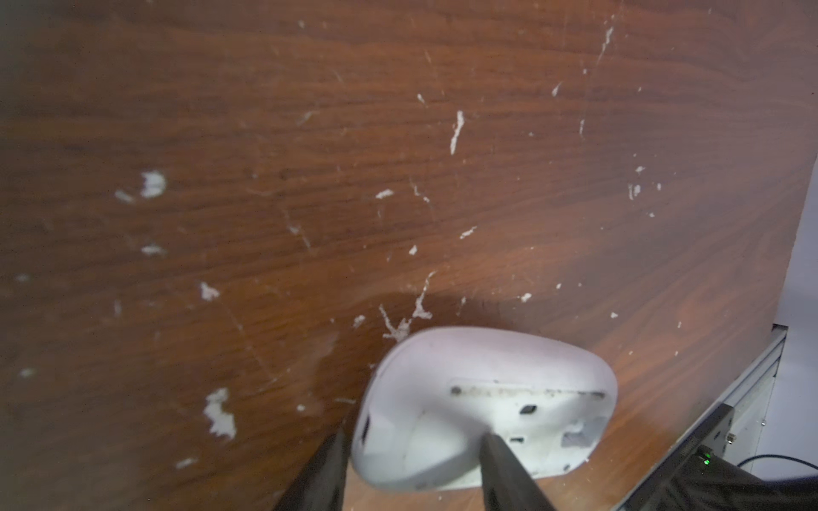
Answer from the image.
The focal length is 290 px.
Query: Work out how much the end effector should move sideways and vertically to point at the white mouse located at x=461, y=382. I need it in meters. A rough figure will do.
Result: Right 0.02 m and up 0.02 m.
